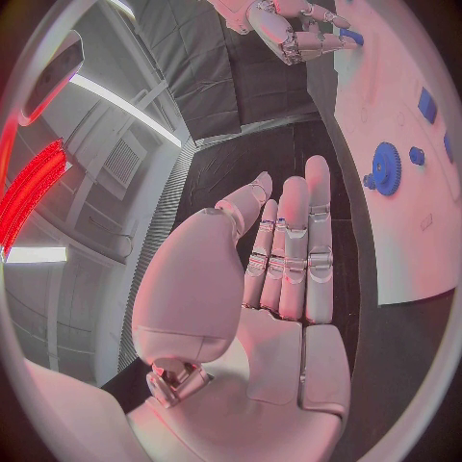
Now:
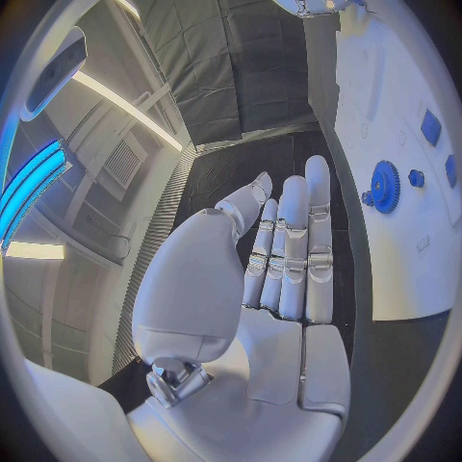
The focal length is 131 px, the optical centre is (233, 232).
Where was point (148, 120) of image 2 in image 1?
[146, 118]
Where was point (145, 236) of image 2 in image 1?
[147, 233]
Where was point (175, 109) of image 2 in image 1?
[173, 105]
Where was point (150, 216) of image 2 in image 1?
[152, 213]
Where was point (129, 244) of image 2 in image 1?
[131, 243]
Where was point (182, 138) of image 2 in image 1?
[181, 133]
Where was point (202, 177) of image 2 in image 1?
[202, 171]
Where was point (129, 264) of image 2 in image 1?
[132, 262]
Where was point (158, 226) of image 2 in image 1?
[160, 223]
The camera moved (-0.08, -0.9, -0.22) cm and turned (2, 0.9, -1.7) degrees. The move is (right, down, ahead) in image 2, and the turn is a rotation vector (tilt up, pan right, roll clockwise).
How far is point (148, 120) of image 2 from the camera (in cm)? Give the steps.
Match in image 1: (146, 118)
Lens distortion: too large to triangulate
Depth ≈ 111.5 cm
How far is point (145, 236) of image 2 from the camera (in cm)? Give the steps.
Match in image 1: (147, 233)
Lens distortion: too large to triangulate
Depth ≈ 118.1 cm
